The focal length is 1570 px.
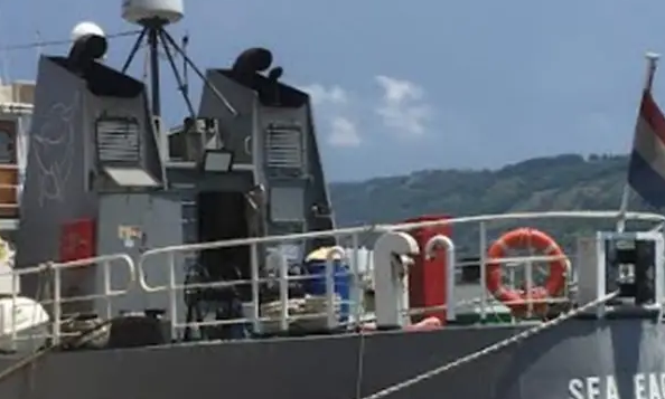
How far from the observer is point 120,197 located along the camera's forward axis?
15964mm

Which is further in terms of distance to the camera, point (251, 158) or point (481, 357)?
point (251, 158)

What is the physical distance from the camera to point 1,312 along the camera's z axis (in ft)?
50.8

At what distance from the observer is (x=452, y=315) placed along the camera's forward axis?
39.3ft

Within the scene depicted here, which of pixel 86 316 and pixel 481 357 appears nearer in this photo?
pixel 481 357

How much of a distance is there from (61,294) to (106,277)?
73.3 inches

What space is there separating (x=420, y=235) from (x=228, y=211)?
4.61 m

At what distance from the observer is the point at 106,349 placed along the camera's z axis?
44.9ft

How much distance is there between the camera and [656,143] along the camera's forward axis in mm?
11909

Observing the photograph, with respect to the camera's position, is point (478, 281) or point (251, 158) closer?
point (478, 281)

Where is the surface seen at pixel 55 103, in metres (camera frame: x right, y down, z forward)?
(-2.97, -1.03, 16.90)

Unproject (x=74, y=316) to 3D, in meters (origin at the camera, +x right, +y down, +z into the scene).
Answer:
(-2.40, 1.09, 14.58)

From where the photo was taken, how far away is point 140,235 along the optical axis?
52.3 ft

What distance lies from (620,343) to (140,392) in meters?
4.14

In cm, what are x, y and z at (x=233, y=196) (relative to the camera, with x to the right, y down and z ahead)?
(-107, -4, 1690)

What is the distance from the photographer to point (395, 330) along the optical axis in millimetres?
11829

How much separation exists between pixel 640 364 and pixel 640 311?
0.41 m

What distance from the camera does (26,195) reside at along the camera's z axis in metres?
17.6

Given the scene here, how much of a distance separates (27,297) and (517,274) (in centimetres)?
589

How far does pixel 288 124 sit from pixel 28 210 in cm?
307

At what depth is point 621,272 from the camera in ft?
38.9
